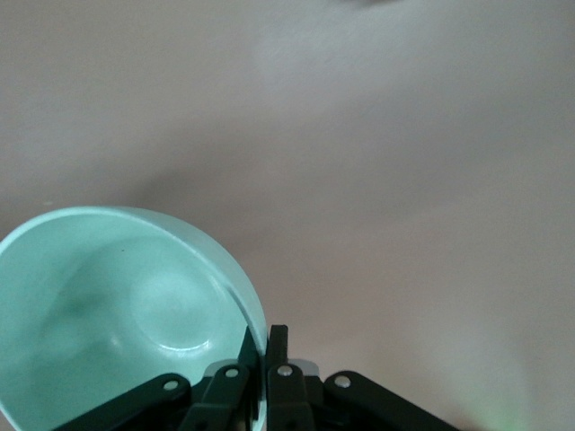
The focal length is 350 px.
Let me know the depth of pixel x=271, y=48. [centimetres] 33.0 centimetres.
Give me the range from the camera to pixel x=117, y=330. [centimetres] 19.9 centimetres.
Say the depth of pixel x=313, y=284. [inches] 16.4 inches.
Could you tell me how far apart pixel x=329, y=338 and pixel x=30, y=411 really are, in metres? 0.342 metres.
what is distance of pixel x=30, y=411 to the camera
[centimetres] 15.4 centimetres.
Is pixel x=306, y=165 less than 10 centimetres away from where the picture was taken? No.
